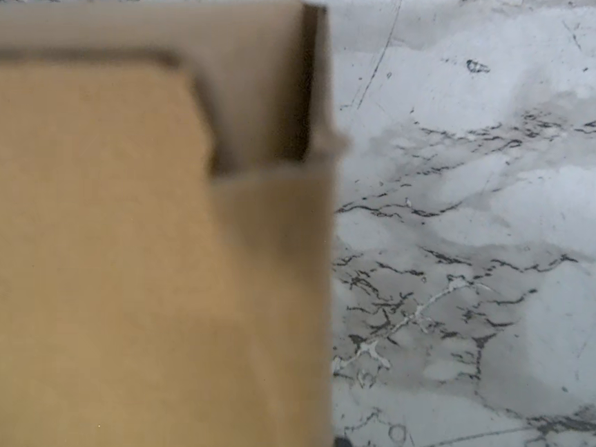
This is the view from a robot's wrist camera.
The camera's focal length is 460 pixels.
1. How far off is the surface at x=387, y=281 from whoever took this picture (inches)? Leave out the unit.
6.4
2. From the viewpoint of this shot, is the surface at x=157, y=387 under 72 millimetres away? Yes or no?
No
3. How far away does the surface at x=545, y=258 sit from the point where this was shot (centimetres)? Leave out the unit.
15.5
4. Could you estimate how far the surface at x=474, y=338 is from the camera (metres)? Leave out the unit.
0.154
